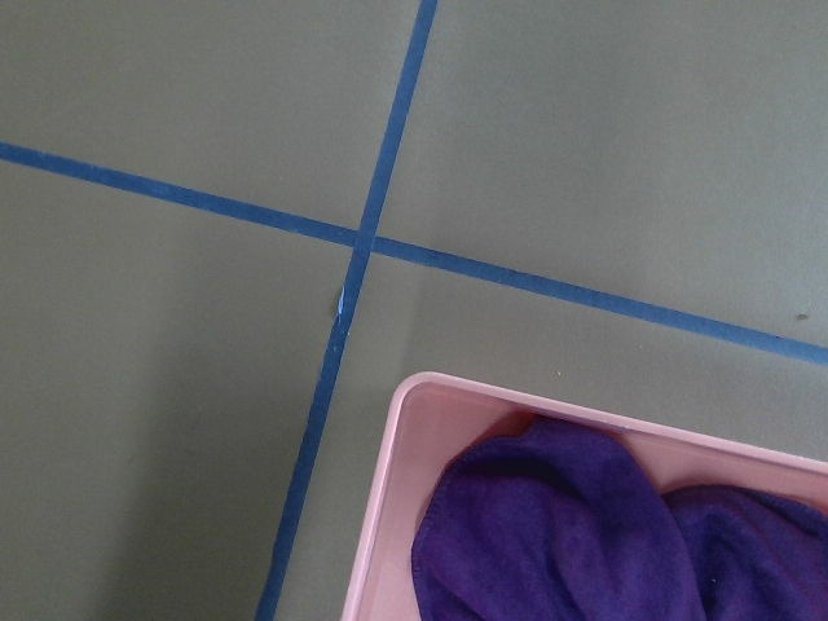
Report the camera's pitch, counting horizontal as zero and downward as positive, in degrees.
84

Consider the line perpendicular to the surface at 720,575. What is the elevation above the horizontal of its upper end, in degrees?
71

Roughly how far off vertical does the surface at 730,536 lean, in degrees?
49

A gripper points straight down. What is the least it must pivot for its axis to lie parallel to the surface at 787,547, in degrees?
73

